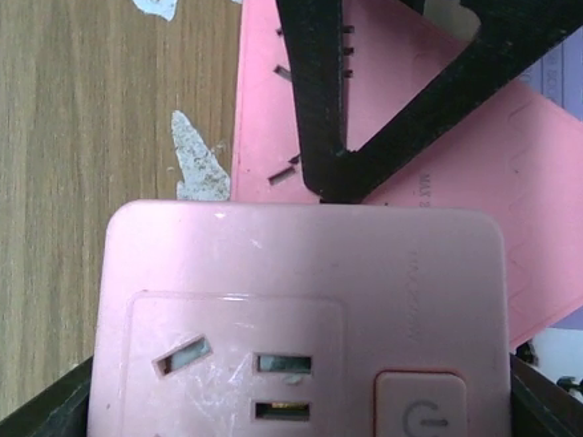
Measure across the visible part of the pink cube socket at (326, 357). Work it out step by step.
Physical size ≈ 5.8 cm
Edges: (94, 357), (506, 357)
Apparent size = 506 - 94 = 412 px
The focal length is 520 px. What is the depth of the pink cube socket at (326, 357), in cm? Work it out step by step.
Distance = focal length × physical size / apparent size = 520 × 5.8 / 412 = 7.3 cm
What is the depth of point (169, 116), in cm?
16.4
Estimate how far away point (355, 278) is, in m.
0.07
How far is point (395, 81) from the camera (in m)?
0.14
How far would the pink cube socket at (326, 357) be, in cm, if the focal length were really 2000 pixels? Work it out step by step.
Distance = focal length × physical size / apparent size = 2000 × 5.8 / 412 = 28.2 cm
